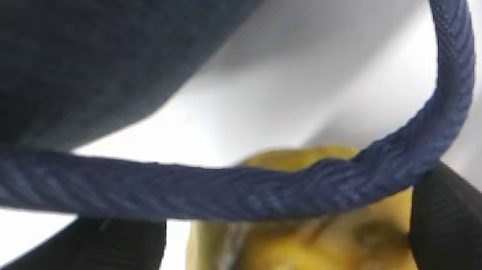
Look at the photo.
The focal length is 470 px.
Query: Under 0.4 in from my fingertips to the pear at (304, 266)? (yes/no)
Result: No.
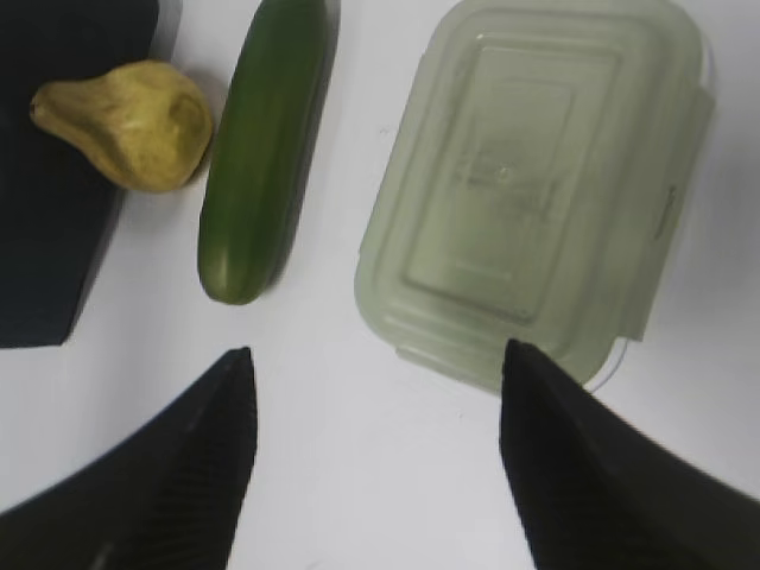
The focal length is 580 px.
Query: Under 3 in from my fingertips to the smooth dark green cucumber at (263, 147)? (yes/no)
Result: No.
